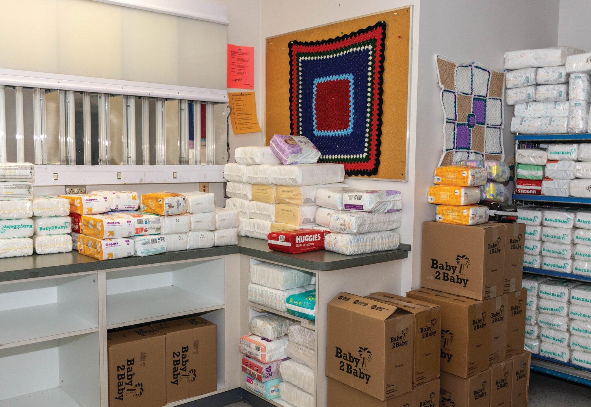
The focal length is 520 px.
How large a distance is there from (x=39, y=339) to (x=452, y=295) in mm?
2093

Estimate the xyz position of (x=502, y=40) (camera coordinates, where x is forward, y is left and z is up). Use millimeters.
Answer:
(3455, -1368, 1076)

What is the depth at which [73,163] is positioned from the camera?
308 cm

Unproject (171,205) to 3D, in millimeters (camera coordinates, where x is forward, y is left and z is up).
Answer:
(2824, 671, -12)

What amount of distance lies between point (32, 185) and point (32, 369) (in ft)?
3.49

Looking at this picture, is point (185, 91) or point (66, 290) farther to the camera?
point (185, 91)

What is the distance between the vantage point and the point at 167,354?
2820 mm

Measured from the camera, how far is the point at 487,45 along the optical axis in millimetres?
3346

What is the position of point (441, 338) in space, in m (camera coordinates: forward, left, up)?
(2.73, -0.76, -0.71)

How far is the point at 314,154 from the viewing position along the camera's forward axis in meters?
3.30

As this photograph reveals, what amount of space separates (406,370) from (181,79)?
2.28m

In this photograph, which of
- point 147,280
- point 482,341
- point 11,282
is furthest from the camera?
point 147,280

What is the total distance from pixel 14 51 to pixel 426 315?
2572 mm

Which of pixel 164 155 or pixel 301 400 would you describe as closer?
pixel 301 400

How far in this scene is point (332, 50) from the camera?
335 cm

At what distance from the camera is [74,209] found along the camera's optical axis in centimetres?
285

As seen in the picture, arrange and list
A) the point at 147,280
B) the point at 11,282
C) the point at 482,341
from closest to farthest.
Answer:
the point at 11,282
the point at 482,341
the point at 147,280

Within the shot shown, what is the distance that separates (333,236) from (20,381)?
192cm

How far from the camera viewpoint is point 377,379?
2359 millimetres

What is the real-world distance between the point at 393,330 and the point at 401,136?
1.15 m

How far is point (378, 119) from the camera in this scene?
309 centimetres

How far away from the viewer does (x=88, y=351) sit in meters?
2.66

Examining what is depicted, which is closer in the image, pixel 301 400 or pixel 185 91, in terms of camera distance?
pixel 301 400
